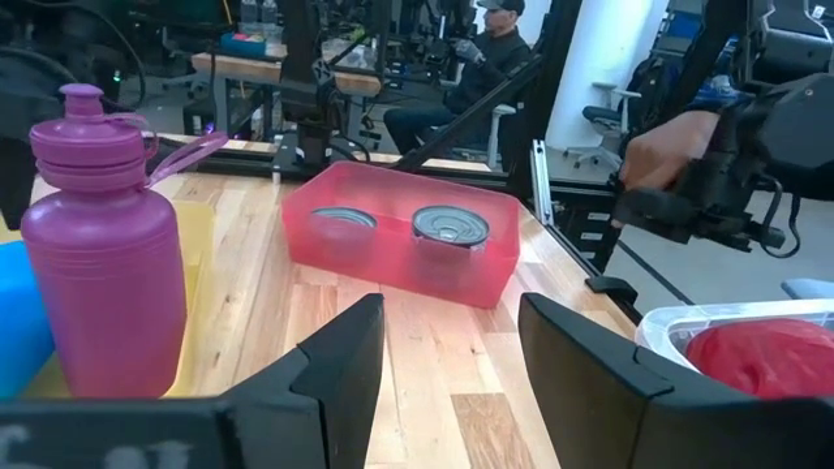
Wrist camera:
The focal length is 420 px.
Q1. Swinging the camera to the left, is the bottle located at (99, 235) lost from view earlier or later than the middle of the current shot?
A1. later

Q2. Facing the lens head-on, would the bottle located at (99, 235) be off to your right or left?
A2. right

